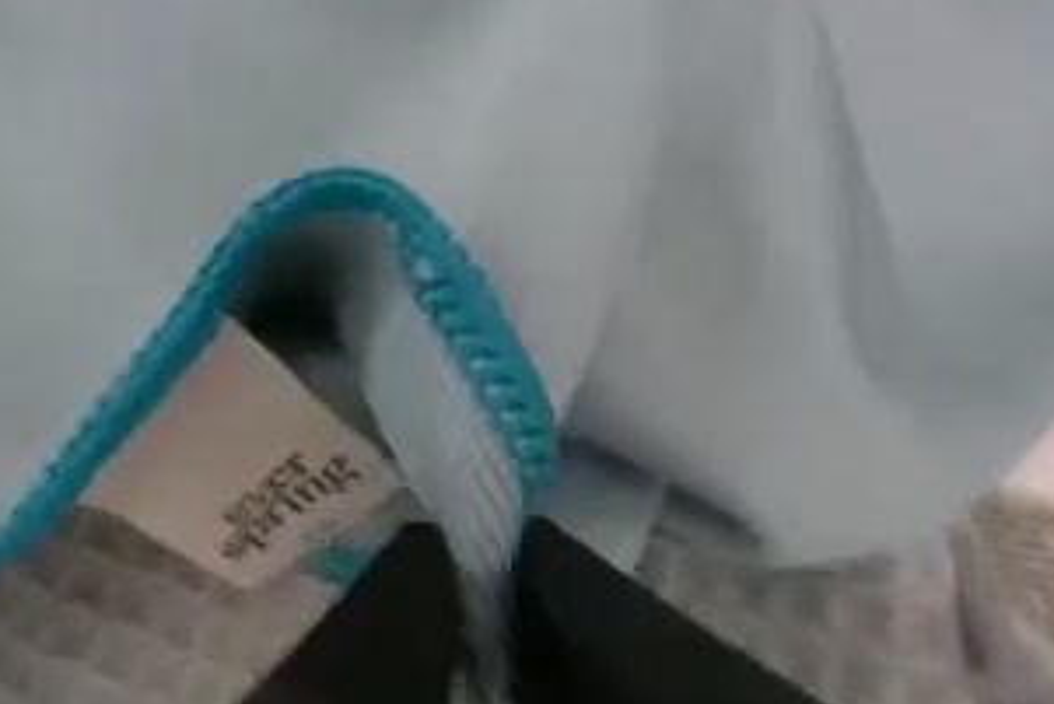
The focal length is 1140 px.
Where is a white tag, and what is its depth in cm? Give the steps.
Location: (239, 478)
Endpoints: (158, 410), (320, 549)
Size in the image = √((320 - 158)² + (549 - 410)²) = 213 px
Actual size ≈ 2.4 cm
Depth = focal length · actual size / size in the image = 1140 · 2.4 / 213 = 12.8 cm
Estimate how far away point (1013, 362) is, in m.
0.17
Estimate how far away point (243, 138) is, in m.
0.13
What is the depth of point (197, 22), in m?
0.14
